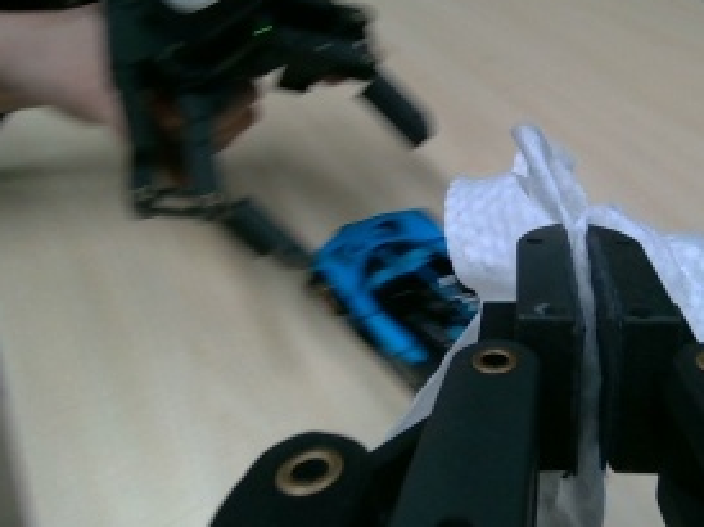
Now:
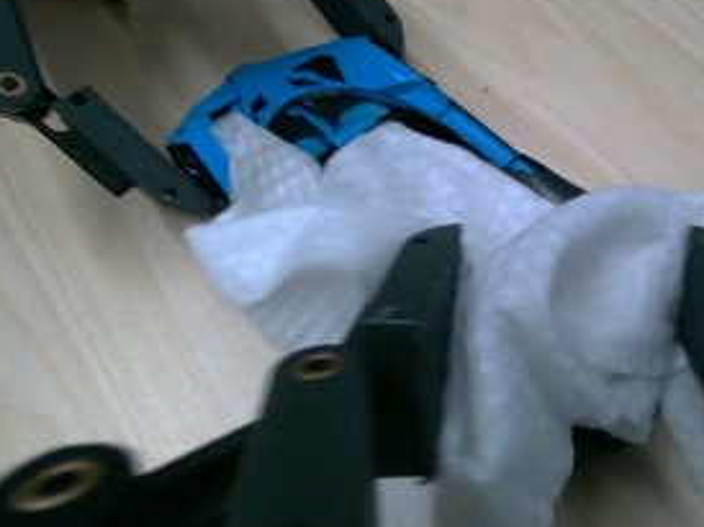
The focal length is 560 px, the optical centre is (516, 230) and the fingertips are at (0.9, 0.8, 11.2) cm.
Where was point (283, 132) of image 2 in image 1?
[372, 266]
